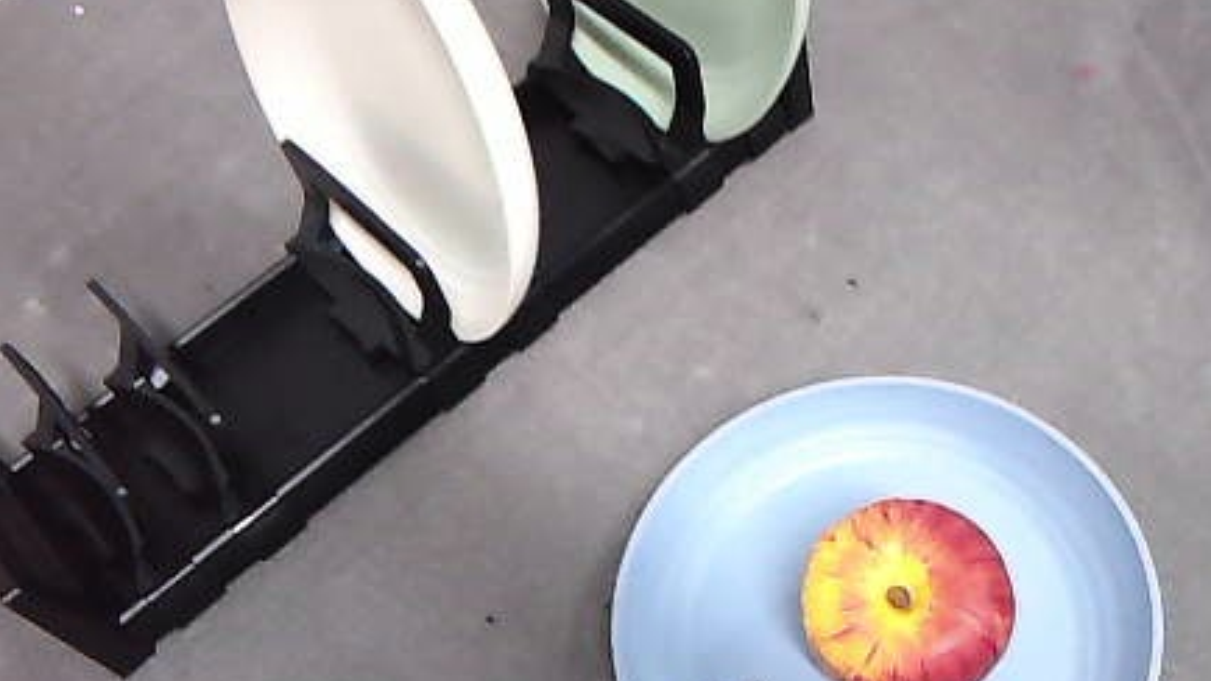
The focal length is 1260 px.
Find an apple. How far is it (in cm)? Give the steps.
Pixel: (905, 601)
Opposite edges: (826, 671), (983, 537)
Size in pixels = sqrt((983 - 826)**2 + (671 - 537)**2) = 206 px
Real size ~ 7.6 cm
Depth = focal length * real size / size in pixels = 1260 * 7.6 / 206 = 46.5 cm
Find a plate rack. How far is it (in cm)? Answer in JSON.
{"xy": [263, 392], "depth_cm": 57.0}
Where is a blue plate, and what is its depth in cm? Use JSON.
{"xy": [710, 612], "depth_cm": 49.2}
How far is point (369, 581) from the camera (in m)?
0.525
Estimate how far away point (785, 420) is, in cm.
51.4
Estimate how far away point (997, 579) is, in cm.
46.1
